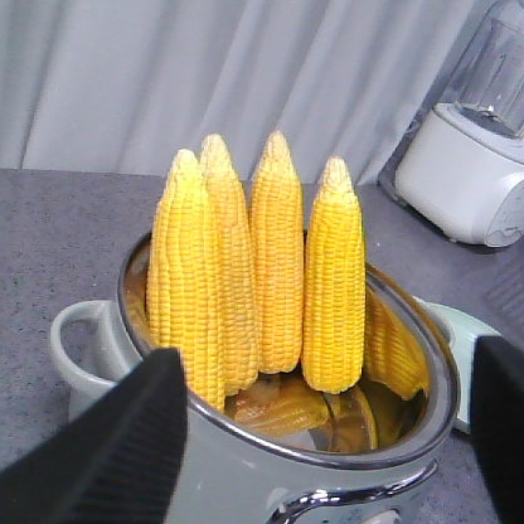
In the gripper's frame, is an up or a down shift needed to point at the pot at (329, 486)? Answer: down
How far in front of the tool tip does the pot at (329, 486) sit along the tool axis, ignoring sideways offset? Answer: approximately 156 mm
